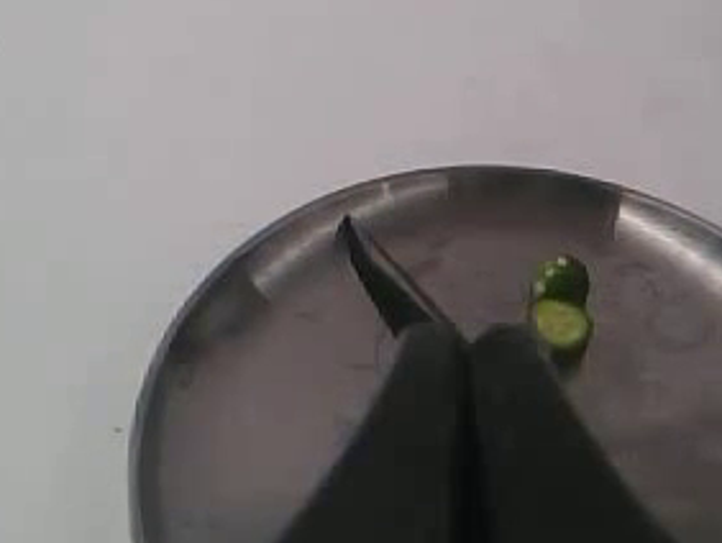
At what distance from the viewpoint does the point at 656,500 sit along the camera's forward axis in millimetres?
420

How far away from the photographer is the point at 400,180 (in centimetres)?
50.2

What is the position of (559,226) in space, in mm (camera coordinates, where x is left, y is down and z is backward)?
(-79, -17, -500)

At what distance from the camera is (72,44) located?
1.882 feet

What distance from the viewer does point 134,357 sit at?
449 millimetres

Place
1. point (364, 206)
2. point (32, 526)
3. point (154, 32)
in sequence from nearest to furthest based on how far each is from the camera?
point (32, 526)
point (364, 206)
point (154, 32)

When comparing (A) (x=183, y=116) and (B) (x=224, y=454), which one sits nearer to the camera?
(B) (x=224, y=454)

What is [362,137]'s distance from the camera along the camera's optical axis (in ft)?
1.77

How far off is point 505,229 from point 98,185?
0.531 ft

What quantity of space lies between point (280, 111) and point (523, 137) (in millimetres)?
107

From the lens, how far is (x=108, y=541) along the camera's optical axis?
1.309 feet

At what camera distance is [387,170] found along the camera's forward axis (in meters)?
0.53

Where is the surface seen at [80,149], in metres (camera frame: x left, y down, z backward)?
(0.114, -0.050, -0.522)

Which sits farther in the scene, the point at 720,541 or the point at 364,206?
the point at 364,206

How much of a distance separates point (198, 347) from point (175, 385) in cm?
1.8

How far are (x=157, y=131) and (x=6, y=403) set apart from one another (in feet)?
0.48

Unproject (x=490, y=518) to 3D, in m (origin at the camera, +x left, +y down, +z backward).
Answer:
(-0.009, 0.016, -0.088)

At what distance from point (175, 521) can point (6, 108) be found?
217 millimetres

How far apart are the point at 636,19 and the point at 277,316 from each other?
0.911 ft

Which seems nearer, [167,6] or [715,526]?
[715,526]

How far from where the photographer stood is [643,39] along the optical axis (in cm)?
61.6

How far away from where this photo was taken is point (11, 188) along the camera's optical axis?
503mm

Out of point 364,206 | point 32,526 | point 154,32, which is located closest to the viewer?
point 32,526
